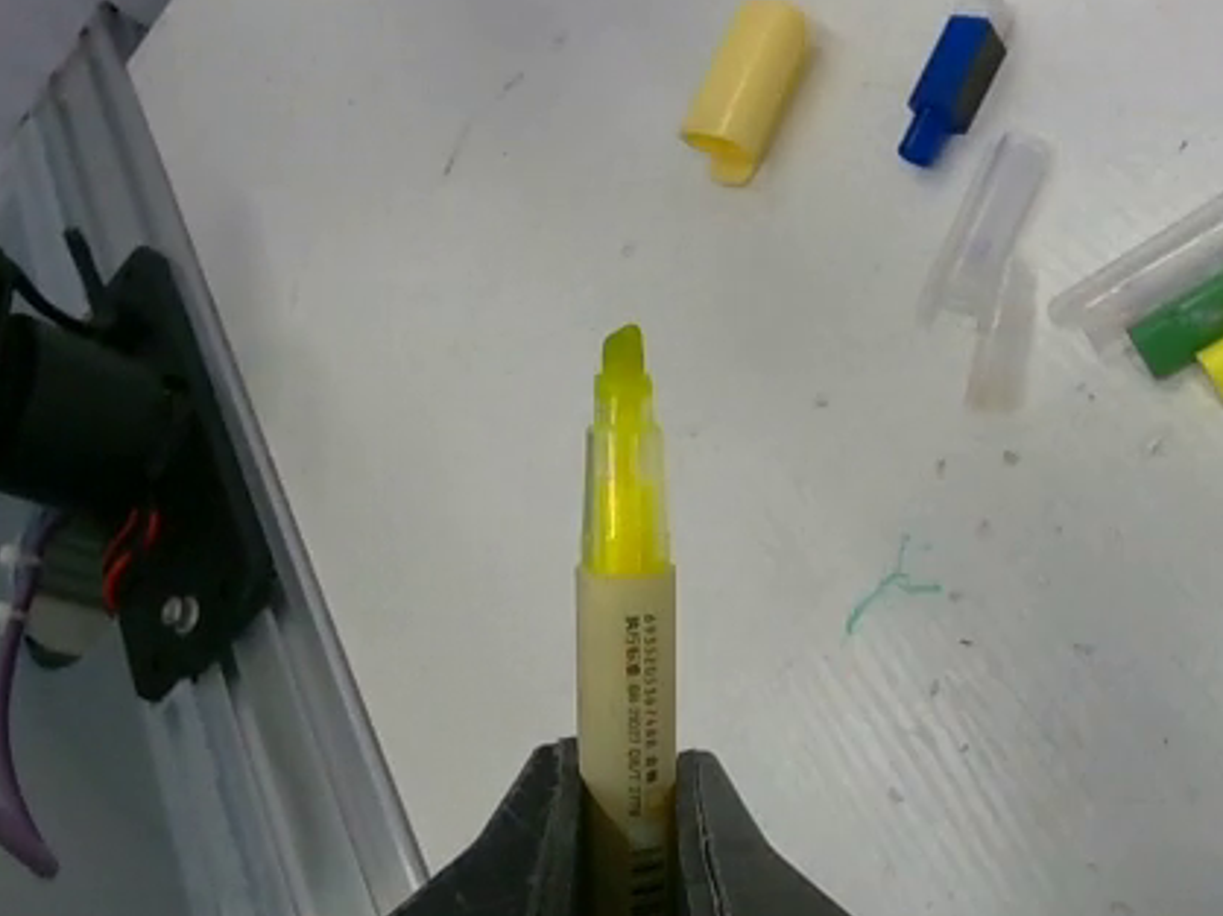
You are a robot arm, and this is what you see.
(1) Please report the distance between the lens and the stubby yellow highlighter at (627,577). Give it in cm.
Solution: 12.0
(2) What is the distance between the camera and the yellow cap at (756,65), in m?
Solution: 0.294
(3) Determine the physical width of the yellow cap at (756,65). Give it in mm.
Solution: 22
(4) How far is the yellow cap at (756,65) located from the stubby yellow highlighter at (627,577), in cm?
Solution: 22.0
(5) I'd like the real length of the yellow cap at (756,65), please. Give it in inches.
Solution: 1.7
